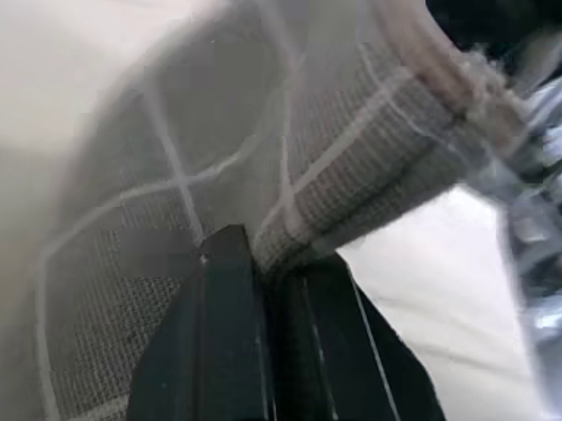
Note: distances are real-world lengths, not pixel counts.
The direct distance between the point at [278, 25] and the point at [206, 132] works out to 3cm.
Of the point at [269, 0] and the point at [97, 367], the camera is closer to the point at [97, 367].
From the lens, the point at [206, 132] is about 12cm away.
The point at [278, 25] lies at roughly 13cm from the camera.
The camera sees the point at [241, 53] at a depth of 13cm.
